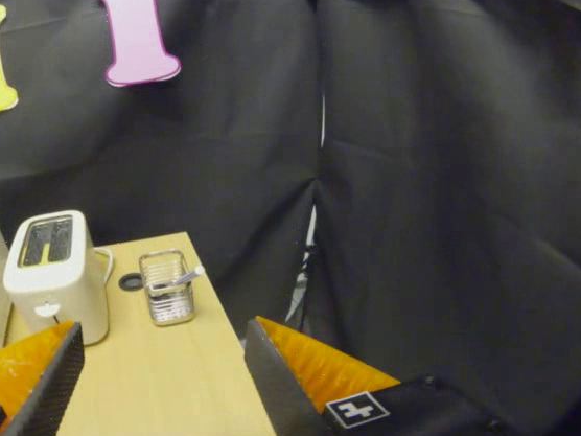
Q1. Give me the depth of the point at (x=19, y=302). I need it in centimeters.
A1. 32.8 cm

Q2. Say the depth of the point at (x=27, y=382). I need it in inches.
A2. 2.8 in

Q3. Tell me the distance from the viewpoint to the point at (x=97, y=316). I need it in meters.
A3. 0.424 m

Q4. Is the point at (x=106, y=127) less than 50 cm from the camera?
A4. No

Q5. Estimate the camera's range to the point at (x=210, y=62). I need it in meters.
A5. 0.695 m

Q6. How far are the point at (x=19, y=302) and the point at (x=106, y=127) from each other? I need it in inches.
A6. 19.0 in

